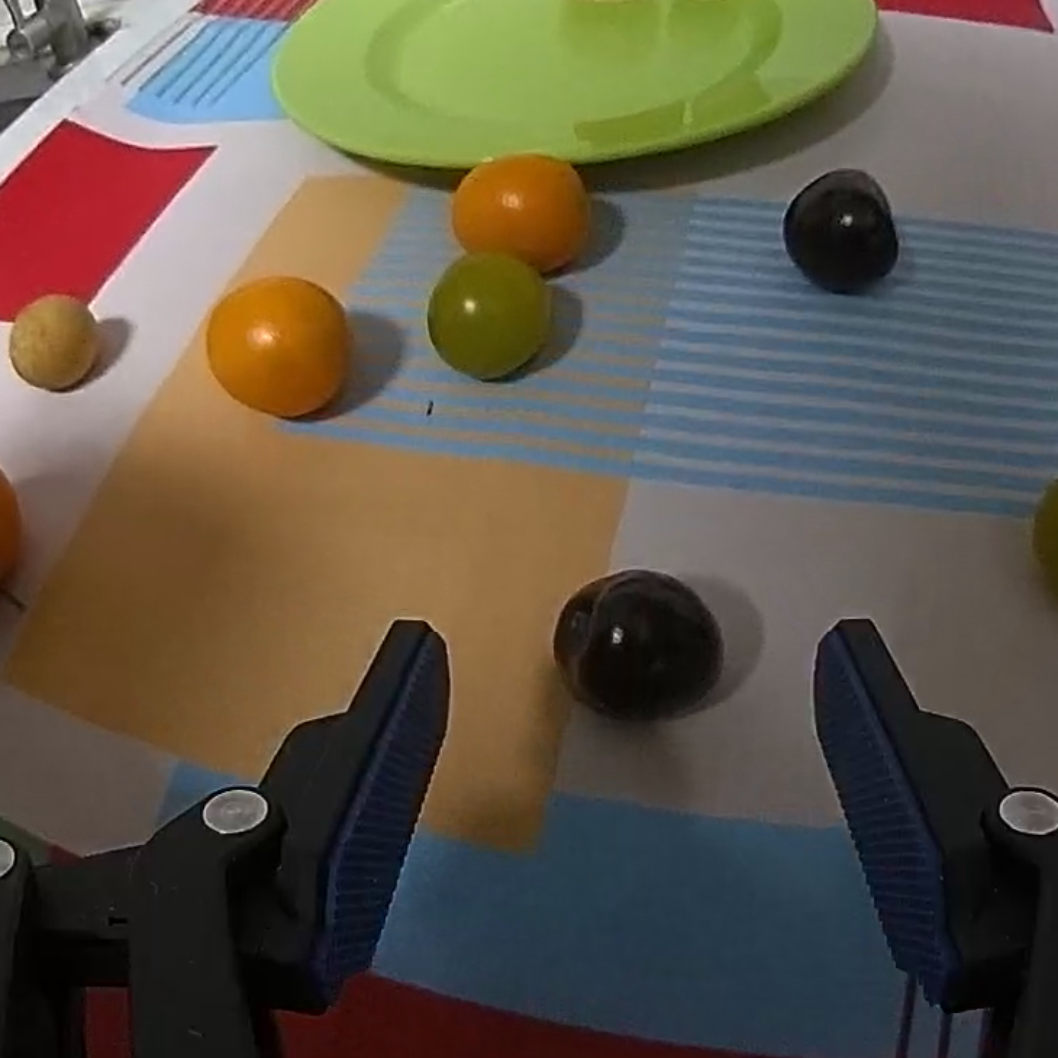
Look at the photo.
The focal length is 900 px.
**Given the glossy dark plum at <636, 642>, is the green plate at <452, 54> down or up from it in the picture?**
Up

**Compared with the glossy dark plum, is the green plate at <452, 54> on the right or the left in the picture?**
Left

**Hey, quick question: would the glossy dark plum be narrow enough for the gripper if the fingers open to 10mm? (yes/no)**
No

**i need to know: does the green plate at <452, 54> go farther from the camera or closer to the camera when it's moved to the glossy dark plum?**
Closer

